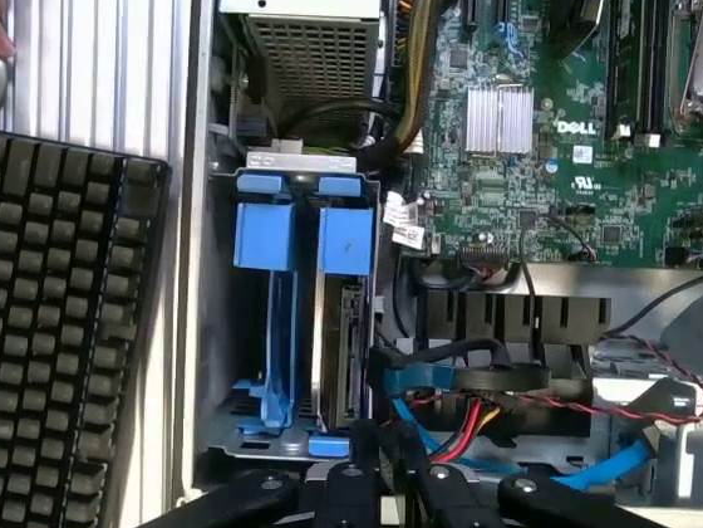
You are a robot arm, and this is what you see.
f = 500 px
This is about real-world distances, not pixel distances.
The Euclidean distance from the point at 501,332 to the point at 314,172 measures 135 millimetres.
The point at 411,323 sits 341 millimetres from the camera.
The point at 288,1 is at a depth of 193 millimetres.
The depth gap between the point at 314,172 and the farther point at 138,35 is 165 millimetres.
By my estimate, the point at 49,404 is 326 millimetres from the camera.
